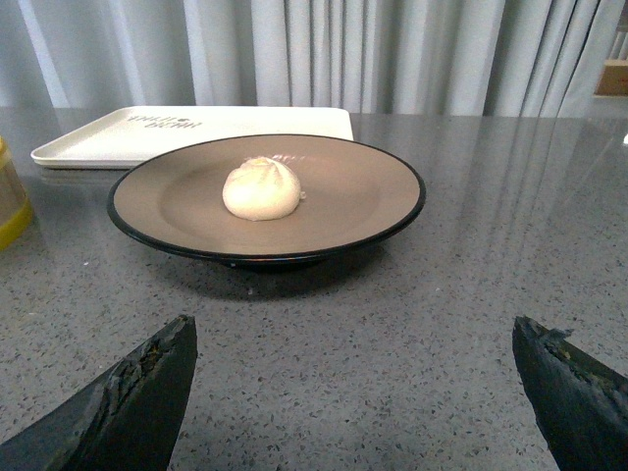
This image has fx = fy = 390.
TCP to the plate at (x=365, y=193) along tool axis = 211 mm
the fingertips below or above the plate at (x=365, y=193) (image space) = below
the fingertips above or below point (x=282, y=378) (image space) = above
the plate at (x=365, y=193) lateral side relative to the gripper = right
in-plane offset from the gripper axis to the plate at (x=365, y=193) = right by 32 mm / down by 54 mm
